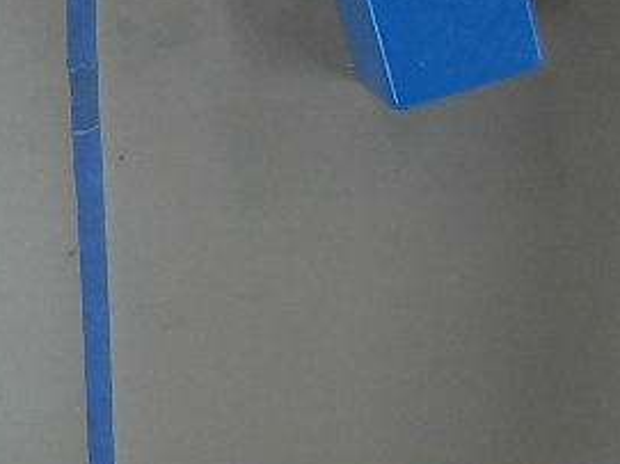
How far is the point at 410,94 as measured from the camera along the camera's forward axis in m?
0.338

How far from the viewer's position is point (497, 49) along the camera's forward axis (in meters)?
0.339

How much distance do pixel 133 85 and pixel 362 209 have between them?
9.7 centimetres

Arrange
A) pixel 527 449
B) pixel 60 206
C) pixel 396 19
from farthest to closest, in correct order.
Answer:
pixel 527 449
pixel 60 206
pixel 396 19

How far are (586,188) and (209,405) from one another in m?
0.164

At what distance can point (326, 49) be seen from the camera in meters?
0.380

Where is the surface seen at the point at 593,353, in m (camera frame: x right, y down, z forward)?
(0.109, 0.047, 0.437)

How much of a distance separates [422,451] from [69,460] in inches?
5.46

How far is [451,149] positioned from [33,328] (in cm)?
16.9

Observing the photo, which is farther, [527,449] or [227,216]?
[527,449]

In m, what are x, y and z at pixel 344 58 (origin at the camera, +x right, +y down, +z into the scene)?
(0.012, -0.062, 0.382)

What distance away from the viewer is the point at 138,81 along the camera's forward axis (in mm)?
371

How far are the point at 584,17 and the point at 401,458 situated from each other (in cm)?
18.3

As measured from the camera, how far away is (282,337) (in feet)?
1.349

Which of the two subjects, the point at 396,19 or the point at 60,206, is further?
the point at 60,206

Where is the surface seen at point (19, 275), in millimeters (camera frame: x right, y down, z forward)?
(-107, 16, 385)

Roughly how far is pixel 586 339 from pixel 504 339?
3.3 centimetres

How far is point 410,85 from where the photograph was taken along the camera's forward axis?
0.337 meters

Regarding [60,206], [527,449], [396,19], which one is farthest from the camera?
[527,449]

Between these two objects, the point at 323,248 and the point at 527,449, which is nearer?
the point at 323,248

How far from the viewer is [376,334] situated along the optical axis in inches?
16.45

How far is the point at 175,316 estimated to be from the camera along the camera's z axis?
401mm

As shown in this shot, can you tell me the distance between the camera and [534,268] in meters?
0.421
